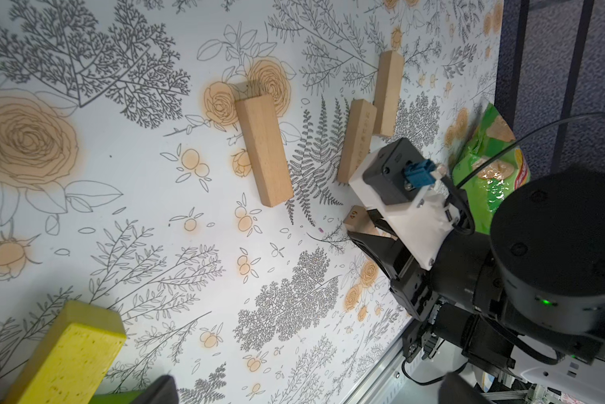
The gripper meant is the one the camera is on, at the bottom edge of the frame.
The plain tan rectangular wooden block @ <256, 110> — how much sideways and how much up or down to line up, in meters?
0.033 to the left and 0.074 up
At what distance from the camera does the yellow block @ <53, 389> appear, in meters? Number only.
0.135
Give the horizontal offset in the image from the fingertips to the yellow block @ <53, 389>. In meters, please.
0.126 to the left
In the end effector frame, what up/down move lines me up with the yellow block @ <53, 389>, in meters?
0.039 down
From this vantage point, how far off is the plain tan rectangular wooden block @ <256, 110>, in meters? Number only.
0.189
